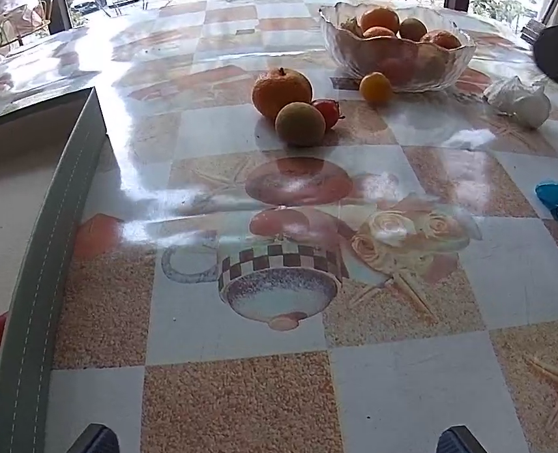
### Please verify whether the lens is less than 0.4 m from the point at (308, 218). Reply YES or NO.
YES

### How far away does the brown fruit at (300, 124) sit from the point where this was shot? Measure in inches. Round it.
9 in

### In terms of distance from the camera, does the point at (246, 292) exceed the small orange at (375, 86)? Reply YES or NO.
NO

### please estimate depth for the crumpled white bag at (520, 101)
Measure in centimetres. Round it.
26 cm

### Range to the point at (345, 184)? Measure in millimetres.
203 mm

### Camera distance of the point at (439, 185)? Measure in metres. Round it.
0.21 m

